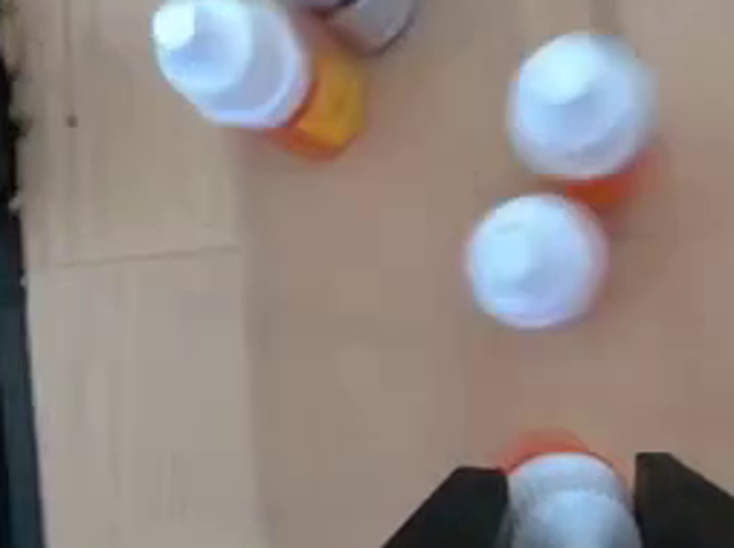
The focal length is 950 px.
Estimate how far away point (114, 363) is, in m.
0.174
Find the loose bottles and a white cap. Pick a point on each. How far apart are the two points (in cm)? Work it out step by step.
Loose bottles: pixel (532, 259), depth ≈ 11.8 cm
White cap: pixel (570, 534), depth ≈ 9.0 cm
Gap across the image ≈ 2.8 cm
Depth gap = 11.8 − 9.0 = 2.8 cm
Total distance = √(gap across the image² + depth gap²) = √(2.8² + 2.8²) = 4.0 cm
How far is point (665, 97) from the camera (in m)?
0.152
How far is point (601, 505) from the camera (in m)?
0.091
